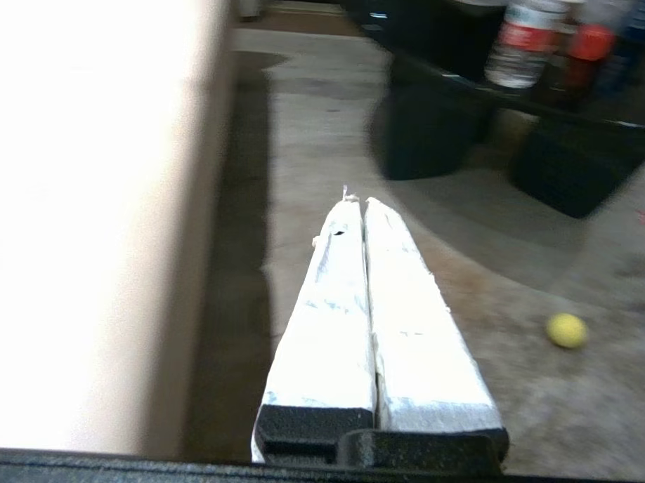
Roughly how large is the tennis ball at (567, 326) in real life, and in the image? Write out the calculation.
Actual span ≈ 7.1 cm
Edge pixels: (563, 348), (570, 313)
Apparent span = sqrt((570 - 563)^2 + (348 - 313)^2) = 36 px
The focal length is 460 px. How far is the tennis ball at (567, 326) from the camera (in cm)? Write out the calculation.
Depth = focal length * actual span / apparent span = 460 * 7.1 / 36 = 90.7 cm
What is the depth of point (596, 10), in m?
0.942
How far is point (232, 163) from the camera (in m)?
1.206
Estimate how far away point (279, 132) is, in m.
1.332
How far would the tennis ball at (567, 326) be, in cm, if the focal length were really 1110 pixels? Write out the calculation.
Depth = focal length * actual span / apparent span = 1110 * 7.1 / 36 = 218.9 cm
